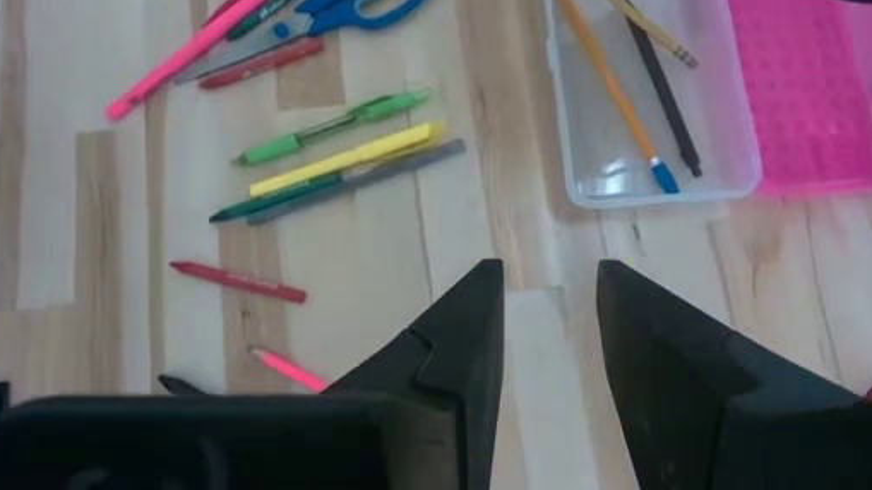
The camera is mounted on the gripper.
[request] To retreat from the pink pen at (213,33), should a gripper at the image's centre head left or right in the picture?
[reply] right
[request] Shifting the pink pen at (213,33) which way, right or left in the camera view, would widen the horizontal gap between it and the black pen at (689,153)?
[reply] left
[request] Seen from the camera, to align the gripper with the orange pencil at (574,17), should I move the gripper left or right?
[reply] right
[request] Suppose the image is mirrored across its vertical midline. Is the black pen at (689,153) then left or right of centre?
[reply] left
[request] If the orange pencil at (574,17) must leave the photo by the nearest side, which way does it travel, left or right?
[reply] right
